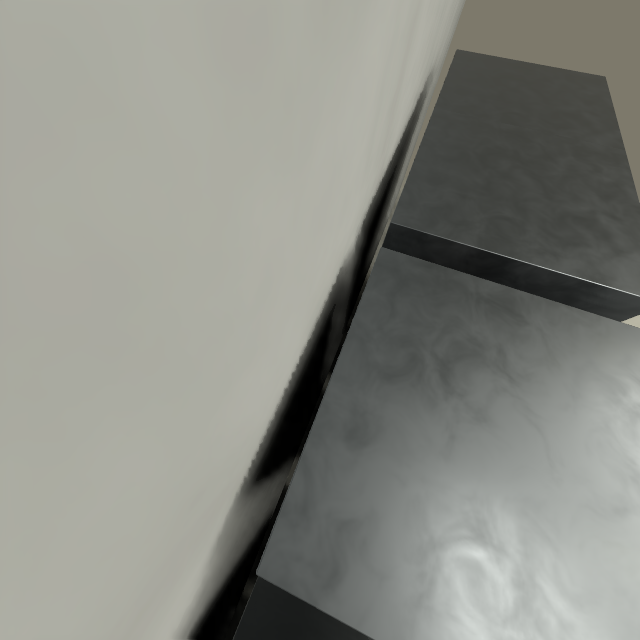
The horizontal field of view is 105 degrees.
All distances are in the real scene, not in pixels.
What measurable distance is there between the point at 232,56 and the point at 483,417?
423mm

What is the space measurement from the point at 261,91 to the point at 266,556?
1.286 feet

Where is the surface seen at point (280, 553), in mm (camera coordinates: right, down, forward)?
(-44, 258, 269)

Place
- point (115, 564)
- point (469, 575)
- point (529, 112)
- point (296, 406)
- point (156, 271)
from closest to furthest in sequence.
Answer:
point (156, 271) < point (115, 564) < point (469, 575) < point (296, 406) < point (529, 112)

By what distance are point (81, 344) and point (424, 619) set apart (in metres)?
0.391

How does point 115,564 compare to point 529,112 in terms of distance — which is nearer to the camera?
point 115,564

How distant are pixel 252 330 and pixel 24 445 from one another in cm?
11.9

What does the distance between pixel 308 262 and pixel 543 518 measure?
40.5cm

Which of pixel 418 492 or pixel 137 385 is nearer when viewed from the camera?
pixel 137 385

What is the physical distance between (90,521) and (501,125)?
3.365ft

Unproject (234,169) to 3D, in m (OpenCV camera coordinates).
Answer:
(-0.035, -0.061, 0.100)

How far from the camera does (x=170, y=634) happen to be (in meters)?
0.255

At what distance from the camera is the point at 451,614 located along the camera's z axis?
0.252 m

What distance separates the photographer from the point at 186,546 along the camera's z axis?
0.206 meters

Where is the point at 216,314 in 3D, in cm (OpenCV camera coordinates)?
(-5.3, -0.3, 12.5)

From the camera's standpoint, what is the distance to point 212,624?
1.846 ft

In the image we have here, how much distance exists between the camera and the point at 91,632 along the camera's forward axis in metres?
0.119

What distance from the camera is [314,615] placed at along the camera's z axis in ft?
1.505

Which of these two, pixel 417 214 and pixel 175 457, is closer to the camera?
pixel 175 457

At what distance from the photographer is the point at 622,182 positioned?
0.573 metres

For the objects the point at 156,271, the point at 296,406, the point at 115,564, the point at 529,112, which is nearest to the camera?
the point at 156,271

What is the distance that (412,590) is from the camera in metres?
0.259

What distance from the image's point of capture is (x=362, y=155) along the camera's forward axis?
31.5 cm
